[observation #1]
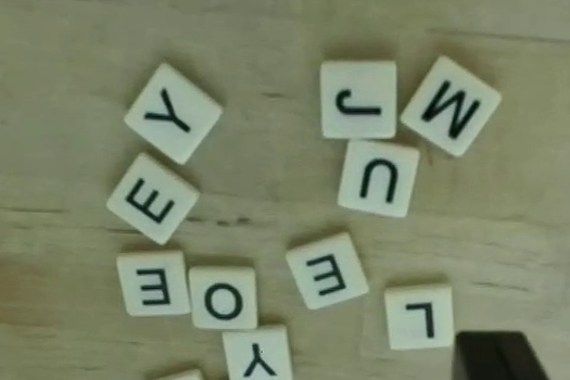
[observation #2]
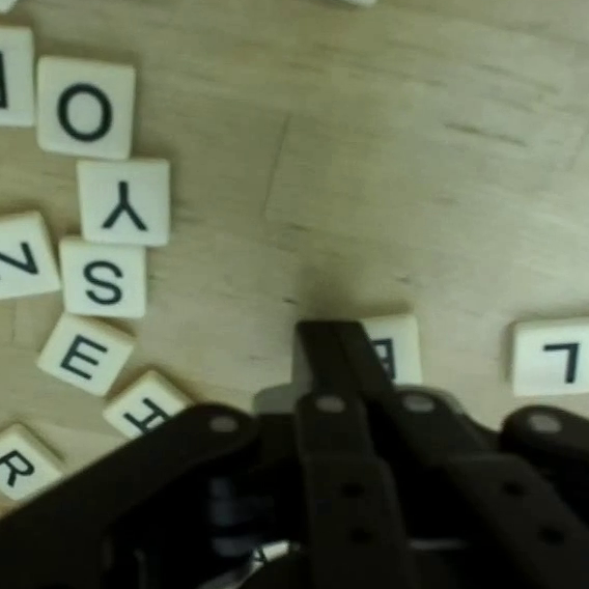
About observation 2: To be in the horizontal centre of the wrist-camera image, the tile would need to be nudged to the right.
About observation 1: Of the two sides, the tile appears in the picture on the left.
